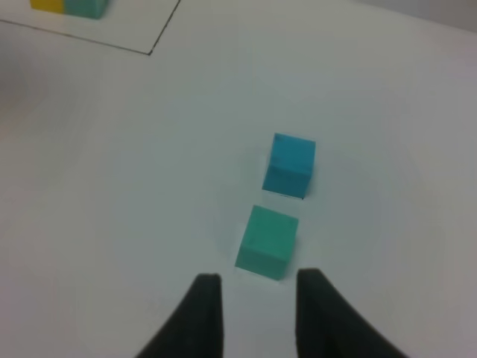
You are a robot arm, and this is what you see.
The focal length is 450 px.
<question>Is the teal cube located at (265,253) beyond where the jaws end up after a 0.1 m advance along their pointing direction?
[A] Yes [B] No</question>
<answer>A</answer>
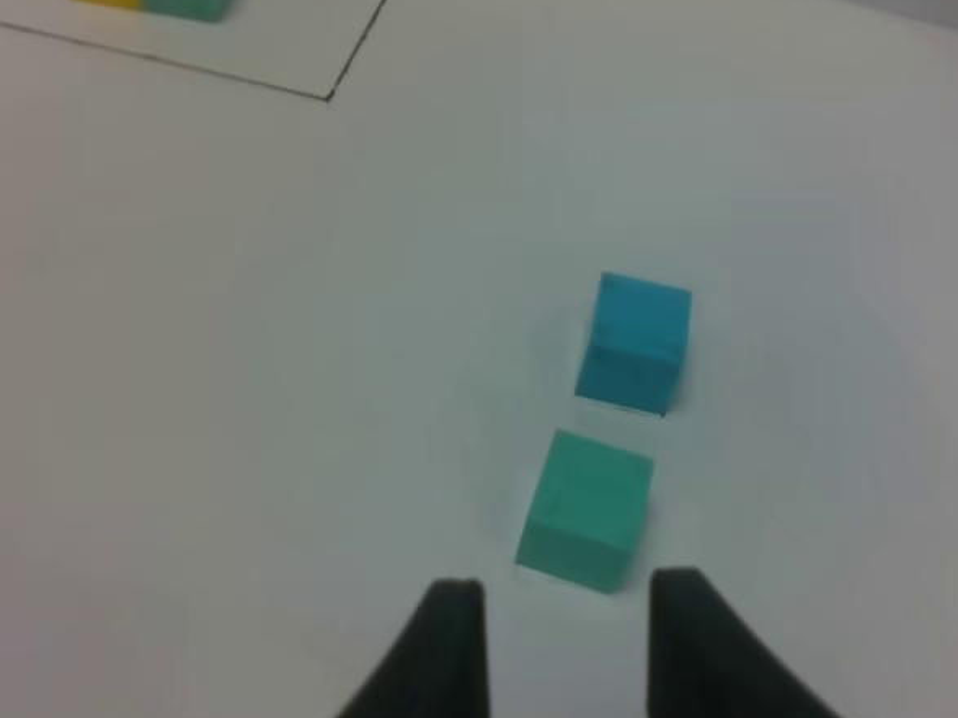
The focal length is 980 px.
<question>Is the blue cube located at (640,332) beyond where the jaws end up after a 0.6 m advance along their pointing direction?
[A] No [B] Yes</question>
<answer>A</answer>
